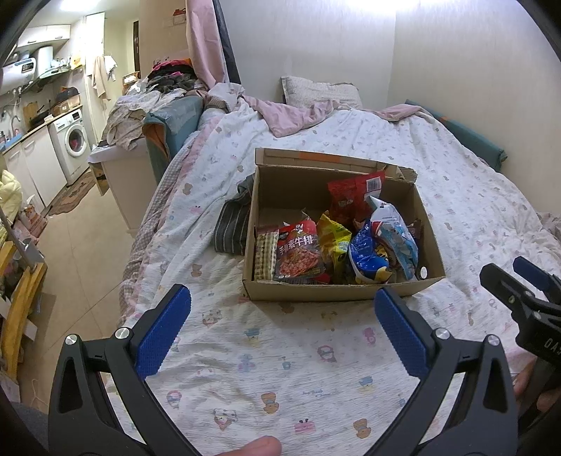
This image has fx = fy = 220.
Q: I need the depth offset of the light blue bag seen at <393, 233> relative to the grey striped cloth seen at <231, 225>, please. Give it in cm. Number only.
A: -11.8
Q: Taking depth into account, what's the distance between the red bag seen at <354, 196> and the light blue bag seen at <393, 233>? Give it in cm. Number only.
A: 9.4
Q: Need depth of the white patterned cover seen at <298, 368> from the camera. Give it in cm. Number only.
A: 22.2
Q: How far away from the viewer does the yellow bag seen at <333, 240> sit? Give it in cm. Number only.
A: 31.1
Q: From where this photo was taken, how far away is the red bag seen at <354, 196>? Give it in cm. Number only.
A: 32.0
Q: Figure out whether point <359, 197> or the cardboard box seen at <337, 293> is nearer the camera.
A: cardboard box seen at <337, 293>
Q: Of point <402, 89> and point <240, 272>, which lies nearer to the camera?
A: point <240, 272>
